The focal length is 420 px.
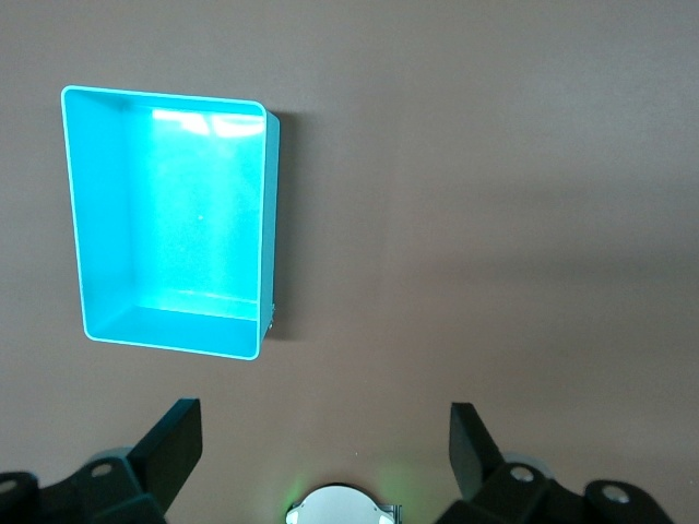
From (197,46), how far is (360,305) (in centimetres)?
41.6

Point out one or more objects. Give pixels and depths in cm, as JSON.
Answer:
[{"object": "turquoise bin", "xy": [169, 224], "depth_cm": 62.2}]

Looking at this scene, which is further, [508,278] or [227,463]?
[227,463]

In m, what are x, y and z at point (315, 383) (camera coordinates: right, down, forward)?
(-0.060, 0.187, 0.675)

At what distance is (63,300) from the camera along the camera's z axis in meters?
0.668

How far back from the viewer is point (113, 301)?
2.019 ft

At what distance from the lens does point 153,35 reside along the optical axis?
55.1 centimetres

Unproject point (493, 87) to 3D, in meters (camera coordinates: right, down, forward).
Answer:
(0.179, -0.229, 0.538)

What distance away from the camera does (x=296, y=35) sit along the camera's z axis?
1.765ft

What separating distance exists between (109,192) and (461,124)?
48.6 centimetres

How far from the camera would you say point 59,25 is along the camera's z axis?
0.556 metres

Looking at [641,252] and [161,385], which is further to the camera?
[161,385]

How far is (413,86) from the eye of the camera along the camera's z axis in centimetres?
54.4

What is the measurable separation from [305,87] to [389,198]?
18.3cm

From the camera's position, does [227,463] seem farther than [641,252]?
Yes

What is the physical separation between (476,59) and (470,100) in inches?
1.95

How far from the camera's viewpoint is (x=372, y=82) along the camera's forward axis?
0.547 meters

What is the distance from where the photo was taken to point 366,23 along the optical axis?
52.8cm
